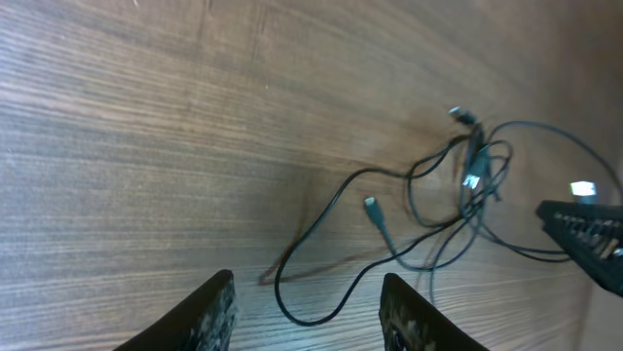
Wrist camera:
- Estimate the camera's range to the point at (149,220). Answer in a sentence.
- The point at (149,220) sits about 18.9 cm away.
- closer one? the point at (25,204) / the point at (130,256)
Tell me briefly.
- The point at (25,204), I think.
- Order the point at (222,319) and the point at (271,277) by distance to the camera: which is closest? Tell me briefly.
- The point at (222,319).
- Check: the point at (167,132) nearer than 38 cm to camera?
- yes
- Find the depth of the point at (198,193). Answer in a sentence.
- The point at (198,193) sits about 20.4 cm away.
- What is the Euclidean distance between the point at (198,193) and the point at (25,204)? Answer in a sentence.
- They're about 8.4 cm apart.
